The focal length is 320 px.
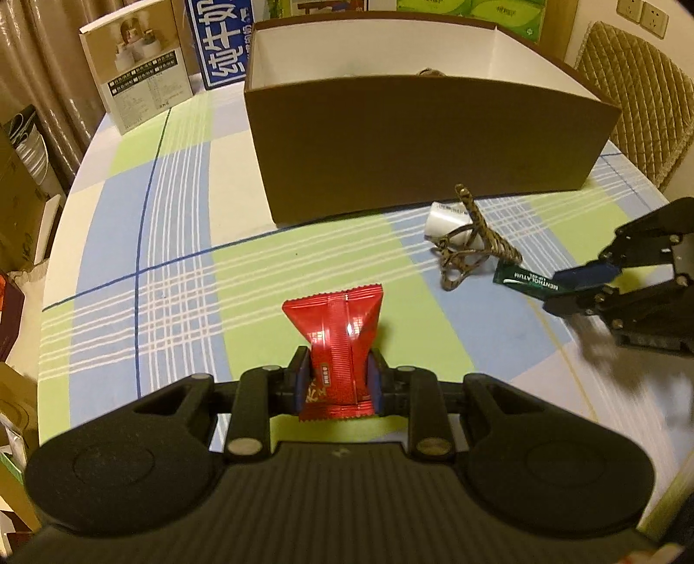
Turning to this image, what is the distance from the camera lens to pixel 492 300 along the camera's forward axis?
21.6 centimetres

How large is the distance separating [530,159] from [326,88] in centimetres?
19.2

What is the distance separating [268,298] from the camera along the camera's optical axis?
0.22 metres

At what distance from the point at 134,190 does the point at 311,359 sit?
295 mm

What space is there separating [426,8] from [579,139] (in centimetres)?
39.3

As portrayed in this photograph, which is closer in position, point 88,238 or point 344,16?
point 88,238

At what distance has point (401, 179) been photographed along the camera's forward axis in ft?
0.79

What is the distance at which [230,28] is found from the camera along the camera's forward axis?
0.35 m

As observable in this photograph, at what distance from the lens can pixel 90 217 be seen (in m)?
0.28

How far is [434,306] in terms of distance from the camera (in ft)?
0.71

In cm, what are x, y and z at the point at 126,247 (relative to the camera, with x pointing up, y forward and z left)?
(2.6, 25.2, 19.9)

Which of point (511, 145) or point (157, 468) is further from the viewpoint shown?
point (511, 145)

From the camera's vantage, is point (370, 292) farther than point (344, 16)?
No

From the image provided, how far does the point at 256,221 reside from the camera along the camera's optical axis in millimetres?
264

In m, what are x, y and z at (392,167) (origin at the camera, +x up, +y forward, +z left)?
(0.080, 0.228, -0.038)

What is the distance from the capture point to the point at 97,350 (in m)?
0.20

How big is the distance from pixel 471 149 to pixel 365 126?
9.0 centimetres
